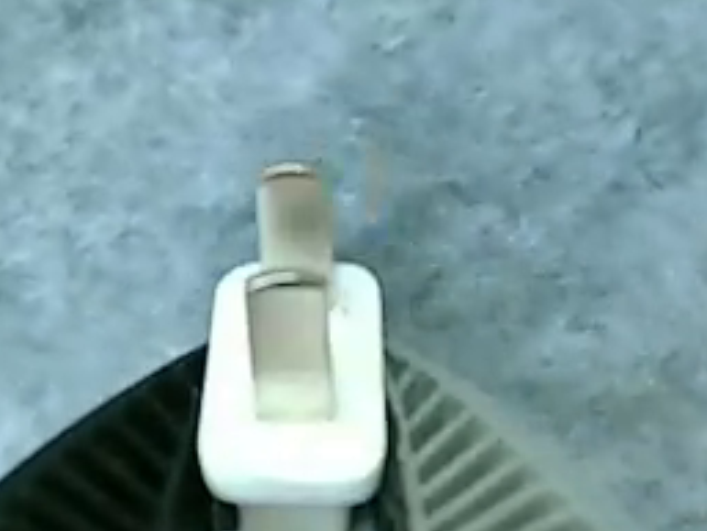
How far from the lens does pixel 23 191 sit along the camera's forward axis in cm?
11.2

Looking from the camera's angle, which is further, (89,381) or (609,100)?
(89,381)

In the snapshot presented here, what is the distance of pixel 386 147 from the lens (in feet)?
0.360

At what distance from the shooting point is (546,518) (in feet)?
0.331

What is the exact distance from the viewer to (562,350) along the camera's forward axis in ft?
0.416

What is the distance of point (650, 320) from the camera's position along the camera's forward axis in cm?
12.4

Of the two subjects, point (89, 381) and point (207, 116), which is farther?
point (89, 381)

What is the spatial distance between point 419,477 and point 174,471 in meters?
0.021

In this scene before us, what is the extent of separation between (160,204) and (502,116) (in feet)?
0.105

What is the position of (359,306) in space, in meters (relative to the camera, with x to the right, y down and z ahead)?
(0.001, 0.004, 0.116)

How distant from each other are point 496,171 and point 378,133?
0.038 ft

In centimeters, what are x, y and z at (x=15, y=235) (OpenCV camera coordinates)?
(-3.2, -0.3, 11.6)

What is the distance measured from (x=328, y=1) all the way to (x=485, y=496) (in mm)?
43

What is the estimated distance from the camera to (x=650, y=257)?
0.390ft

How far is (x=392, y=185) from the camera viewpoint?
113 mm

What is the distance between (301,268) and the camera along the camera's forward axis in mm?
104

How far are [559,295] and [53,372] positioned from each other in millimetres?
52

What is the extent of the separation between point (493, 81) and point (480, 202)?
13mm

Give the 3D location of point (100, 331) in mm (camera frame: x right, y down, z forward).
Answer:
(-25, 7, 124)

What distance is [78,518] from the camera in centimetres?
10.2
